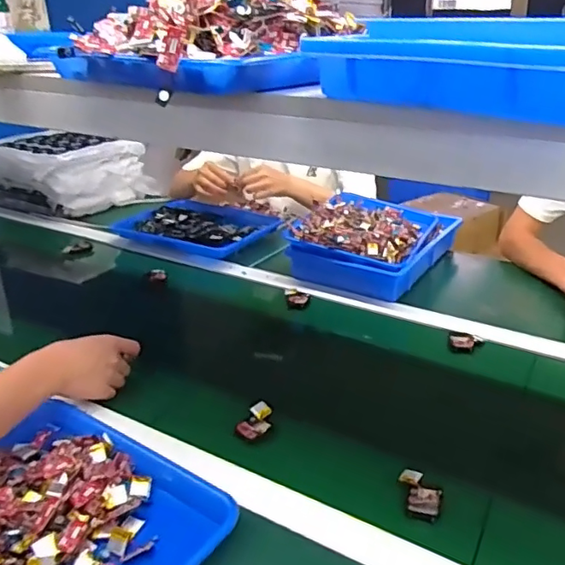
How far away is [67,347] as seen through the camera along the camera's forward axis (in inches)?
27.96

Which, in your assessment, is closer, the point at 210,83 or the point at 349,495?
the point at 210,83

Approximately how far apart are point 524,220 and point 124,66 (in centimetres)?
87.5

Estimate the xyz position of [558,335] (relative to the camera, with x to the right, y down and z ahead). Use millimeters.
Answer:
(479, 91, 912)

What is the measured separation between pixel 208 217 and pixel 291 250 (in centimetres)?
34.4

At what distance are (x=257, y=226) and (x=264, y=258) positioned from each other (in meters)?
0.11

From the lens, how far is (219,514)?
21.71 inches

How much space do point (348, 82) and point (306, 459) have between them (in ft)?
1.43

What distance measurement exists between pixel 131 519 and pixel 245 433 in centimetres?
15.2

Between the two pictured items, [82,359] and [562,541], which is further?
[82,359]

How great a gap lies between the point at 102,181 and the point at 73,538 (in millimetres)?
979

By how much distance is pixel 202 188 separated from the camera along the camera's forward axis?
4.014 ft

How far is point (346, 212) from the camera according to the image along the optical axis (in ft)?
3.69

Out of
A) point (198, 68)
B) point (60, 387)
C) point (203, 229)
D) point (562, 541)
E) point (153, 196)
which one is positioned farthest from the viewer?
point (153, 196)

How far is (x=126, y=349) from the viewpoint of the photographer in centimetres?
78.6

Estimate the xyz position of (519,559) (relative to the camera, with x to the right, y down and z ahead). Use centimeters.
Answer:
(22.8, 26.3, 52.7)

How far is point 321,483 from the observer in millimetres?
611

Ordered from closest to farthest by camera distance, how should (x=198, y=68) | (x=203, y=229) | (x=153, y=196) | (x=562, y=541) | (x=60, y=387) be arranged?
(x=198, y=68)
(x=562, y=541)
(x=60, y=387)
(x=203, y=229)
(x=153, y=196)

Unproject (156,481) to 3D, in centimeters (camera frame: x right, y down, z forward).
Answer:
(-12.9, 20.7, 62.0)

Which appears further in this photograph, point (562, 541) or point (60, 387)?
point (60, 387)

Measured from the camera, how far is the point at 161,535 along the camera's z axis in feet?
1.86

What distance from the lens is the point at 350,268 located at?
951 mm

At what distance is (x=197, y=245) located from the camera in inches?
45.09
